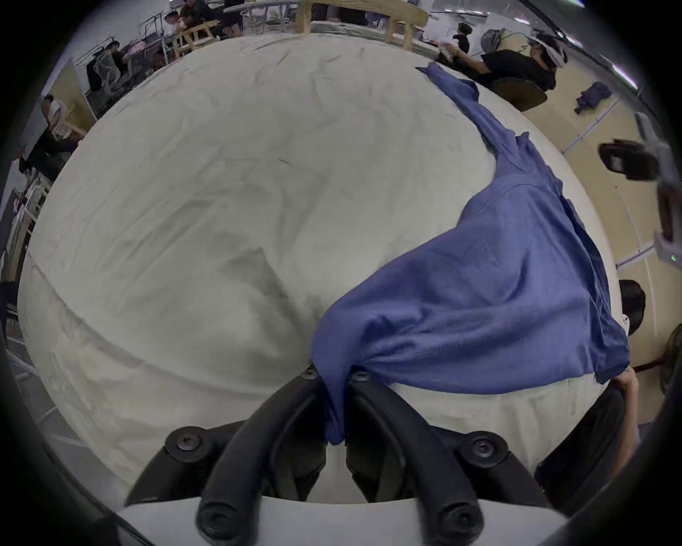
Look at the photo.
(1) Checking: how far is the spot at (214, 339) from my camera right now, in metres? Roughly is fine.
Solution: 0.08
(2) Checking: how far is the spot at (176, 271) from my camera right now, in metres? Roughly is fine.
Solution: 0.09
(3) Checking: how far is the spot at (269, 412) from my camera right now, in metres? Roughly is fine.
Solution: 0.06
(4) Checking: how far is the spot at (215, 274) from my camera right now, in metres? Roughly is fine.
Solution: 0.09
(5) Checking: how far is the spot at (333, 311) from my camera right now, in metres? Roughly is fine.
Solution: 0.10
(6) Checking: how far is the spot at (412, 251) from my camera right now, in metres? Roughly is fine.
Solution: 0.11
